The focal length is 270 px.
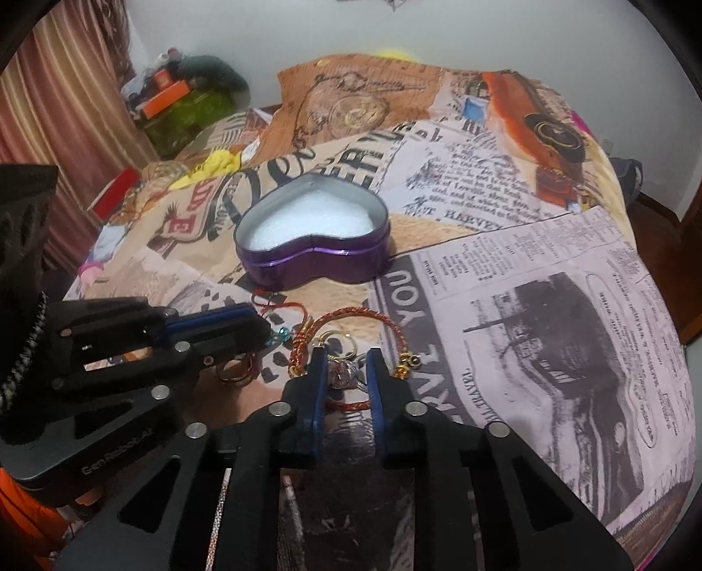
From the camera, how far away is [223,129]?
2.878ft

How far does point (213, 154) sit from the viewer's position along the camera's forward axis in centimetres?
55.9

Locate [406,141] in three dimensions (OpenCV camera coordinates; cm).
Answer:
(6.8, -15.8, 25.1)

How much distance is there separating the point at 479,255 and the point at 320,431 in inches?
6.01

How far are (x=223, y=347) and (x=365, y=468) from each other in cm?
8.0

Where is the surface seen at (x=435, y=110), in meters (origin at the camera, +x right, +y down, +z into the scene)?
(0.155, -0.297, 0.360)

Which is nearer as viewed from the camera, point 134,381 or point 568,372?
point 134,381

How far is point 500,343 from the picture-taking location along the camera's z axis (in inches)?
5.04

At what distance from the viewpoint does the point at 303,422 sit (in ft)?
0.24

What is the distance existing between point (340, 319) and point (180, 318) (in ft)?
0.29

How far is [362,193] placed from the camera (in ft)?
0.62

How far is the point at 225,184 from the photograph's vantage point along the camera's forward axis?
284 millimetres

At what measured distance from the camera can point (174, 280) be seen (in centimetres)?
19.0

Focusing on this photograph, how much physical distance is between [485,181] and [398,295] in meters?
0.15

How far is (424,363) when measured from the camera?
0.13 meters

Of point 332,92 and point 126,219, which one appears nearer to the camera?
point 332,92

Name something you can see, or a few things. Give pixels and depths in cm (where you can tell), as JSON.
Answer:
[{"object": "red-and-gold rope bracelet", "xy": [351, 316]}, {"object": "pink stone", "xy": [344, 373], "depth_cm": 12.8}, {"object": "newspaper-and-pocket-watch print spread", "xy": [504, 307], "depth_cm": 14.0}]

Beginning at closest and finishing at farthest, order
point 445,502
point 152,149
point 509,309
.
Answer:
point 445,502
point 509,309
point 152,149
